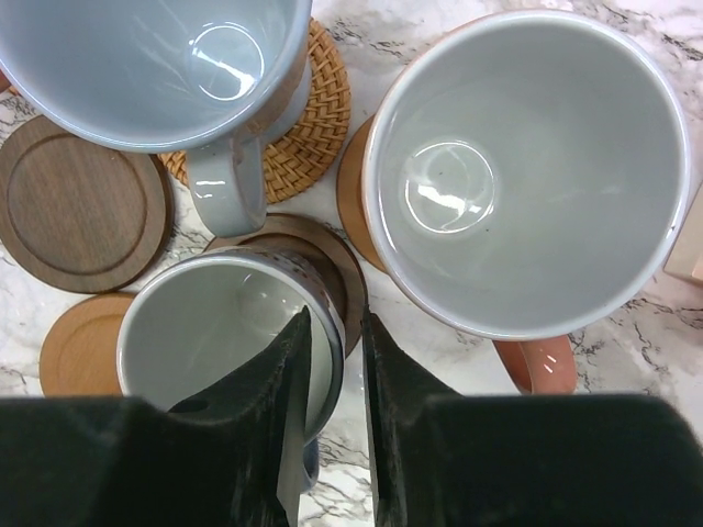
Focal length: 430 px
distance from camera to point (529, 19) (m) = 0.100
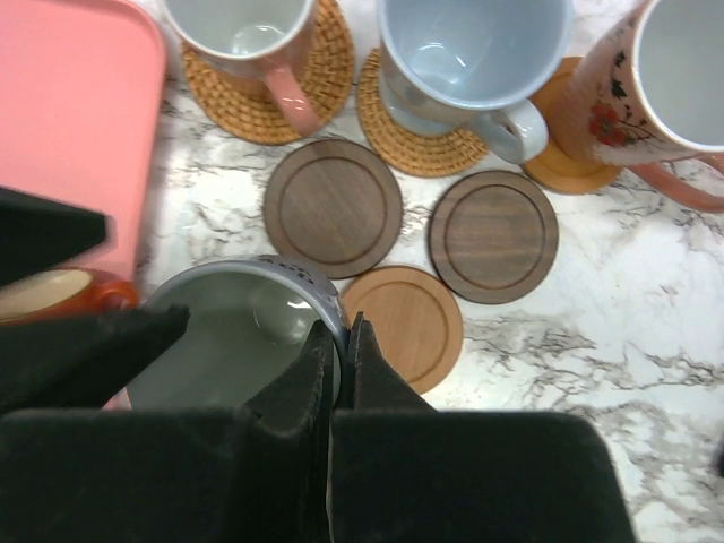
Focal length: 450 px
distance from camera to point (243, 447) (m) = 0.038
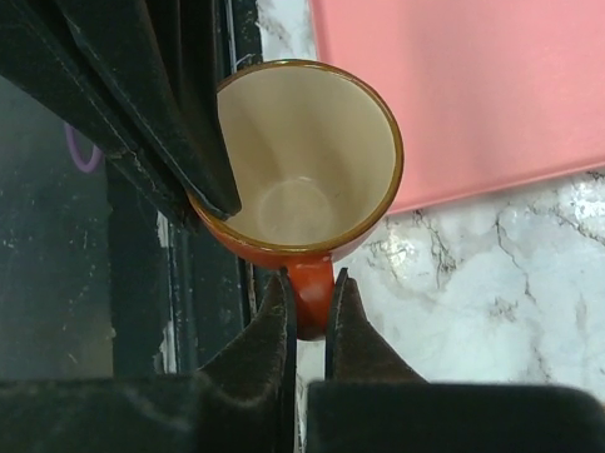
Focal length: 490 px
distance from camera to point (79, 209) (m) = 0.443
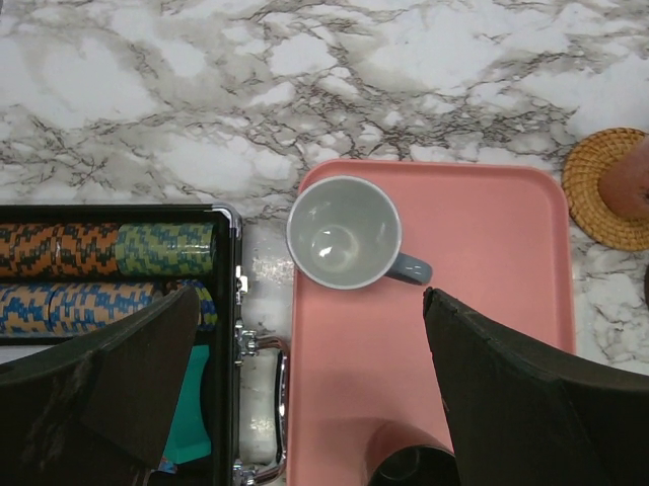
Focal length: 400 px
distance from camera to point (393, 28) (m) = 0.354
